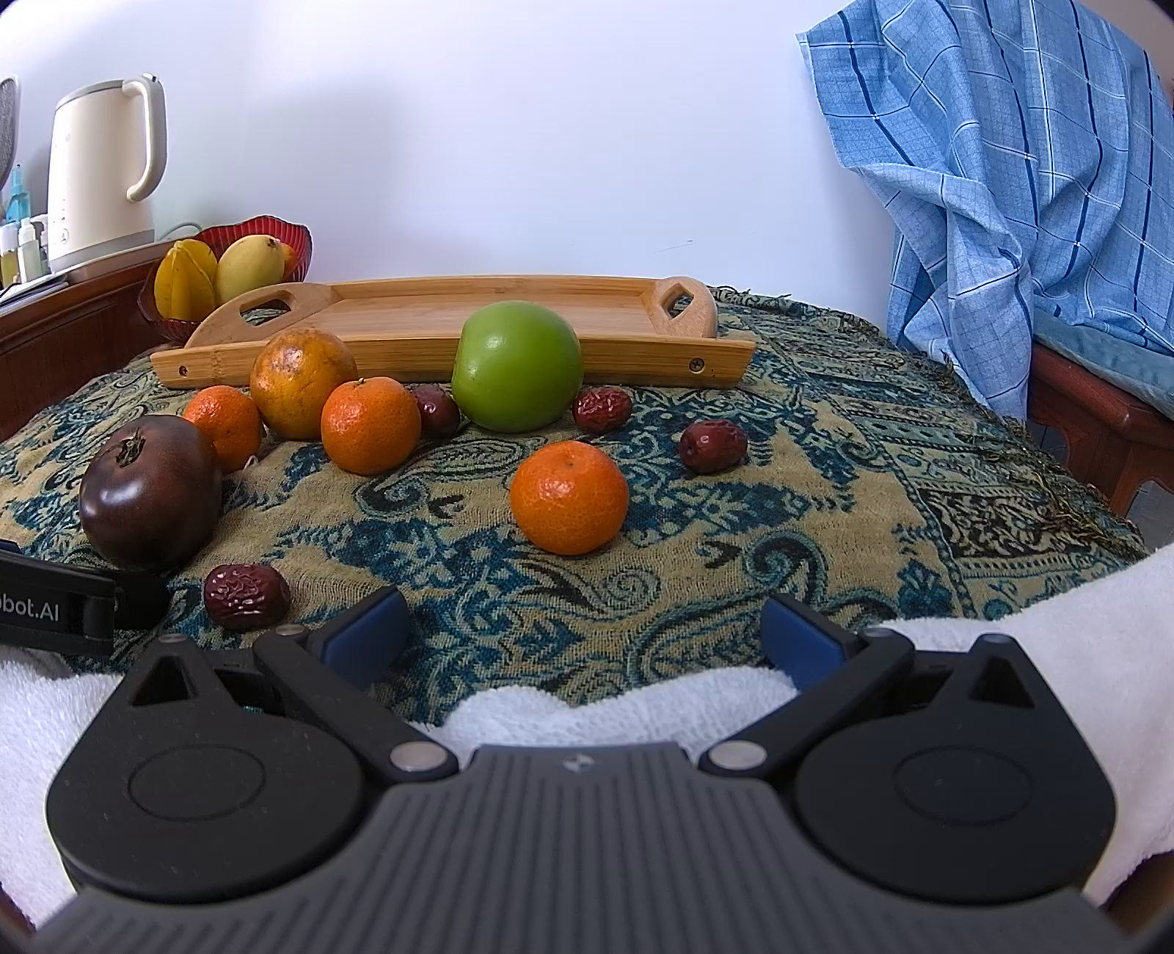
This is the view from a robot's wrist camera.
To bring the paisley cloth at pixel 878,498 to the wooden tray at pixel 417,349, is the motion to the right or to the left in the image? left
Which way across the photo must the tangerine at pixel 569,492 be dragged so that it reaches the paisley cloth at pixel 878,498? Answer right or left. right
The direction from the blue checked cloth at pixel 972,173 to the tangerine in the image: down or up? down
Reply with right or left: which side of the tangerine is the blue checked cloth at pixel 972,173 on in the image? right
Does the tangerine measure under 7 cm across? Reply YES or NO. YES
